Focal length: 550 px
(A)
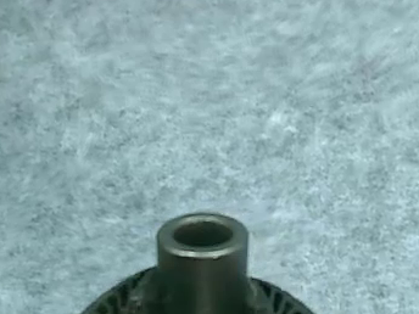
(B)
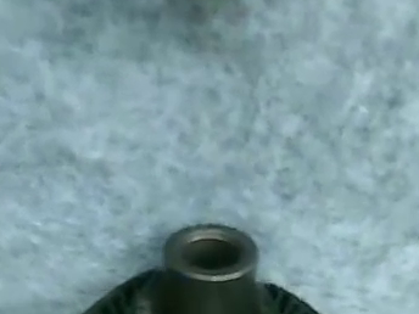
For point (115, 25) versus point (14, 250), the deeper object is point (14, 250).
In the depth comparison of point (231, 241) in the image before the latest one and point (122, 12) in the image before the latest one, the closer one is point (231, 241) in the image before the latest one.
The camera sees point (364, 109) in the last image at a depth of 3.8 inches.
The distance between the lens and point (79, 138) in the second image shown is 3.9 inches.
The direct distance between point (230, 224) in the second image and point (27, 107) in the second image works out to 1.7 inches.
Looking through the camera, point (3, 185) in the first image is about 7.0 inches away.
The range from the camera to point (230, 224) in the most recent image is 4.2 inches.
